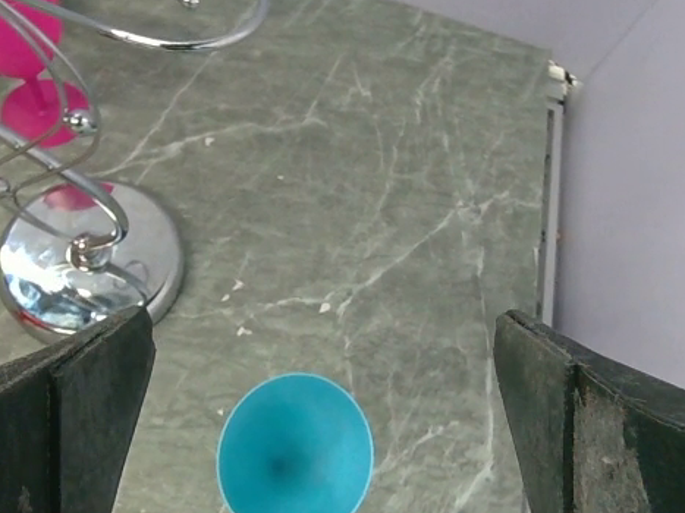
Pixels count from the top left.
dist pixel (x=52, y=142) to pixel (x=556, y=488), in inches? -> 20.7 inches.
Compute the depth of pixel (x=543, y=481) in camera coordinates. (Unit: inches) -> 4.5 inches.
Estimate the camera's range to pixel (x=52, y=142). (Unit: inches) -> 20.2 inches.
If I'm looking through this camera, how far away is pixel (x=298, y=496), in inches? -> 14.8 inches.
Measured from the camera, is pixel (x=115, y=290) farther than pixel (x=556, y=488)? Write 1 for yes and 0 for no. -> 1
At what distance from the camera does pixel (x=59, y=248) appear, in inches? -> 18.1 inches.
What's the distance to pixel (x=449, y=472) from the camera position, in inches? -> 18.7 inches.
